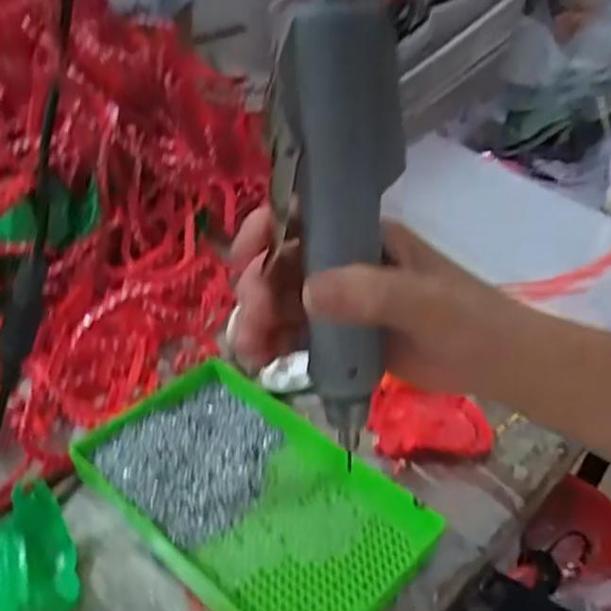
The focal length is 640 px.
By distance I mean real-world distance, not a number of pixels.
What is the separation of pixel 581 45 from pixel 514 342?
5.007 ft

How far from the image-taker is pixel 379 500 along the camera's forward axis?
0.46 m

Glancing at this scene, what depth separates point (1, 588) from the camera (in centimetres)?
38.9

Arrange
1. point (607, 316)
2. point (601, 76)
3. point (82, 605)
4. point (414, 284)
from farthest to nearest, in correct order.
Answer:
point (601, 76)
point (607, 316)
point (82, 605)
point (414, 284)

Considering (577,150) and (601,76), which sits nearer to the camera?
(601,76)

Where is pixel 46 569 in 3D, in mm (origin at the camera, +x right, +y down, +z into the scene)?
(-171, 175, 406)

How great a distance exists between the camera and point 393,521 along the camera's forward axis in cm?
45.2

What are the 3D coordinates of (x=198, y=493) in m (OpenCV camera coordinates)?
(-0.079, 0.139, 0.461)

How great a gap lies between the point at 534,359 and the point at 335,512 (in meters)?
0.22

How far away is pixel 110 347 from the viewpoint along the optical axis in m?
0.57

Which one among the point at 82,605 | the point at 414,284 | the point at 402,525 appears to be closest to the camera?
the point at 414,284

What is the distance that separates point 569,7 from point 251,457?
1.72m

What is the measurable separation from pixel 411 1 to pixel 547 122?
662 mm

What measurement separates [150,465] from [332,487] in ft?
0.45

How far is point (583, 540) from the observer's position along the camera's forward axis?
98.5 cm

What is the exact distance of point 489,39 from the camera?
4.735 ft

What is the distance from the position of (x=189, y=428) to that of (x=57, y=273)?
0.742 feet

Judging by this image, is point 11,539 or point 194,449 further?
point 194,449

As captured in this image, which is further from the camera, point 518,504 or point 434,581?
point 518,504

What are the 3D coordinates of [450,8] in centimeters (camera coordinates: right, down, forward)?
(32.9, -67.3, 150.9)

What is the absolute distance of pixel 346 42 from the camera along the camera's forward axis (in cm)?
21.0

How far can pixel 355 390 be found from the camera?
0.28m

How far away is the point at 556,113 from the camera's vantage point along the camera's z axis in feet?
5.96
